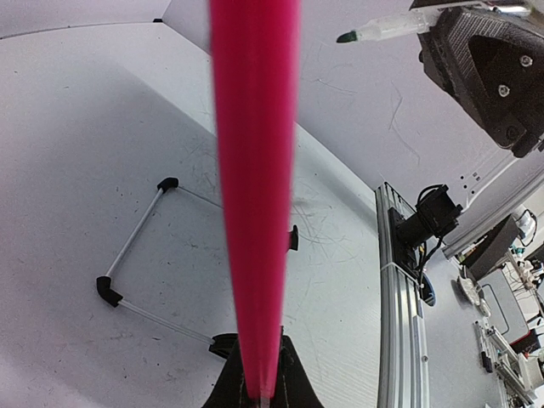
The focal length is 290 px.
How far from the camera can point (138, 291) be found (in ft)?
0.695

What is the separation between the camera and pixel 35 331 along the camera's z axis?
14.0 cm

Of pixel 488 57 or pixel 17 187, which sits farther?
pixel 17 187

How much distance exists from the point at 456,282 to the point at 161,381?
31.56 inches

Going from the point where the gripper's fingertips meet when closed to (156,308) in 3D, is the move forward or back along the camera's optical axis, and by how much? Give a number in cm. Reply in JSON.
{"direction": "forward", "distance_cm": 11.9}

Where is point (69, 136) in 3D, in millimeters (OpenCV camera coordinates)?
(-210, -67, 258)

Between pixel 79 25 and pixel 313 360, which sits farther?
pixel 79 25

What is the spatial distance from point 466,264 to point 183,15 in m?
1.374

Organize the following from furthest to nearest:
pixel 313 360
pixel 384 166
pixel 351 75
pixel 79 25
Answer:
pixel 384 166, pixel 351 75, pixel 79 25, pixel 313 360

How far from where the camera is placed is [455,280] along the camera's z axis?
27.01 inches

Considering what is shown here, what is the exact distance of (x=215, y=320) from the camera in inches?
9.34

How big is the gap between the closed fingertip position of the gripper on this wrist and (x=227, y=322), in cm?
16.4

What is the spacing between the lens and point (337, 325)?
31.9 cm

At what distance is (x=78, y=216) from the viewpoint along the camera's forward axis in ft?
0.712

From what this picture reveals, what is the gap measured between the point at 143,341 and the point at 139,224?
0.109m

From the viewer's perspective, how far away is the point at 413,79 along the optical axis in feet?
1.877

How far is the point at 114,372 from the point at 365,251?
0.425 m

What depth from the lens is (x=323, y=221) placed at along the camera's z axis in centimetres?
45.3

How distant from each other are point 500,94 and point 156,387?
28.2cm

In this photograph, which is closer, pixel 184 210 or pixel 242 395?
pixel 242 395

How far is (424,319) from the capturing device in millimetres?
437

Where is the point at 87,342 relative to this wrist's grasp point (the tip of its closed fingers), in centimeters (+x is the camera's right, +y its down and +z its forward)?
(-12.5, 5.0, 6.6)

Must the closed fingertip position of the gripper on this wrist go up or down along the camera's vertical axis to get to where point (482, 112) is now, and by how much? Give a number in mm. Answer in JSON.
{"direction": "up", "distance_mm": 96}

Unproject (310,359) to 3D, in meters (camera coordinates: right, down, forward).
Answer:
(0.047, 0.166, 0.264)

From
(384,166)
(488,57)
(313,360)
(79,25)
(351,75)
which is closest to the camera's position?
(488,57)

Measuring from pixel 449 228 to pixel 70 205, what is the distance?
60.5 centimetres

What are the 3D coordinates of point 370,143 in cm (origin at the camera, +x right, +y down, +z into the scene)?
(26.0, -13.7, 67.3)
